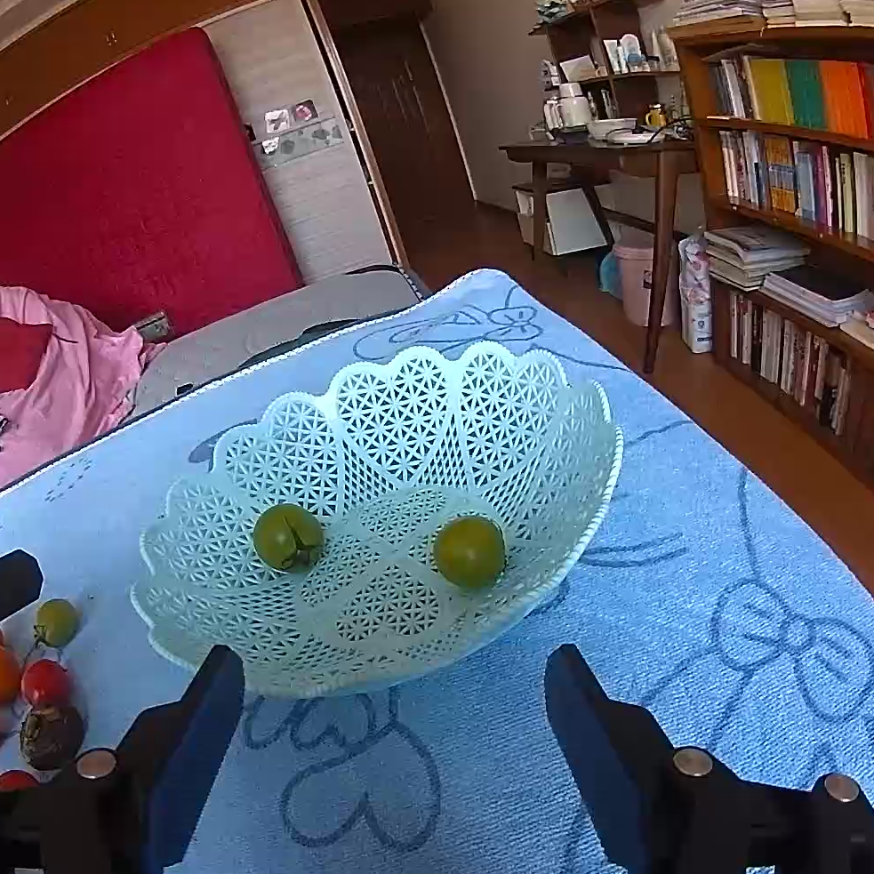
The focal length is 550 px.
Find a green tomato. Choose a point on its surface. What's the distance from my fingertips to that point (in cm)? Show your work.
Where the fingertips would meet: at (393, 667), depth: about 12.9 cm
Green tomato: at (289, 537), depth: about 25.5 cm
Ahead = object depth - fingertip depth = 25.5 - 12.9 = 12.6 cm
Right of the fingertips: about -4.8 cm
Down from the fingertips: about -2.7 cm
Total distance = sqrt(ahead^2 + right^2 + down^2) = sqrt(12.6^2 + (-4.8)^2 + (-2.7)^2) = 13.8 cm
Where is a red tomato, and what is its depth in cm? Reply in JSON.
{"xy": [47, 681], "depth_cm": 24.6}
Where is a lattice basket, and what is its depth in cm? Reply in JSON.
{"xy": [407, 445], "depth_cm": 30.4}
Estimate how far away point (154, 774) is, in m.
0.07
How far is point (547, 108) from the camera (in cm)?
169.4
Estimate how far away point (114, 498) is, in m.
0.41
